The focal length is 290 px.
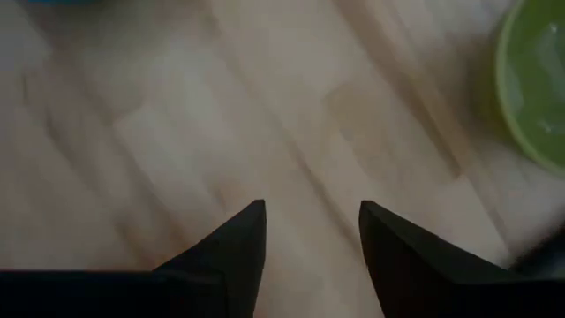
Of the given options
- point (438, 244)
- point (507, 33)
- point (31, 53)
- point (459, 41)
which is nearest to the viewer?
point (438, 244)

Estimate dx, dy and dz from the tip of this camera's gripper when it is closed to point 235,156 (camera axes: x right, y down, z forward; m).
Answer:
(-0.058, -0.022, 0.171)

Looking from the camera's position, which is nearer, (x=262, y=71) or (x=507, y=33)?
(x=507, y=33)

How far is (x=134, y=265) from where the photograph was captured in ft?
0.894

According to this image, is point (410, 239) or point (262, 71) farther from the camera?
point (262, 71)

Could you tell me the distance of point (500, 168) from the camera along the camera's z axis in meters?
0.308

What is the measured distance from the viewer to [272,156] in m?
0.283

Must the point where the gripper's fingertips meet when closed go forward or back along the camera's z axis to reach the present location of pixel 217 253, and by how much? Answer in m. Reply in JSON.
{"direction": "back", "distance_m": 0.045}

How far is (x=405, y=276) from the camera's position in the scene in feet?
0.235

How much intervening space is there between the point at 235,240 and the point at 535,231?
1.259 feet

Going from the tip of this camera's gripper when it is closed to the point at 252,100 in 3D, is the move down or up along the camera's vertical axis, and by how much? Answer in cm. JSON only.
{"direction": "up", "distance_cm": 7.7}

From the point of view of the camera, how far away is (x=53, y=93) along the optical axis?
262 millimetres

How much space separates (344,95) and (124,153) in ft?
0.725

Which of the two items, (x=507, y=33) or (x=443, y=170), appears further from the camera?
(x=443, y=170)

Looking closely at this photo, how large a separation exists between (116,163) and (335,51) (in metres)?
0.239

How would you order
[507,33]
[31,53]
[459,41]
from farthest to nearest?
[459,41] > [31,53] > [507,33]

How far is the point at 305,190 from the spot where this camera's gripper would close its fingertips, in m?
0.179

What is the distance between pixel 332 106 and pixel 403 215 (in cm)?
13.6

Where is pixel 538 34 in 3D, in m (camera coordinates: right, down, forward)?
(0.265, -0.131, 0.294)

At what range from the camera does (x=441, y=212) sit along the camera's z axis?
0.992 ft

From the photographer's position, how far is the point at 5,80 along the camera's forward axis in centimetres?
25.7

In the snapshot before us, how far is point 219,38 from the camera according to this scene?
27.6 centimetres

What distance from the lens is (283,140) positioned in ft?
0.932

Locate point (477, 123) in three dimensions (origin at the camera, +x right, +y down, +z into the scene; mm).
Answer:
(207, -40, 304)

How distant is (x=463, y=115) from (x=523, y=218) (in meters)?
0.134

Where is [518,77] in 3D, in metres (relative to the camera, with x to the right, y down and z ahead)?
(0.250, -0.088, 0.300)

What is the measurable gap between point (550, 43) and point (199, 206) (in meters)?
0.401
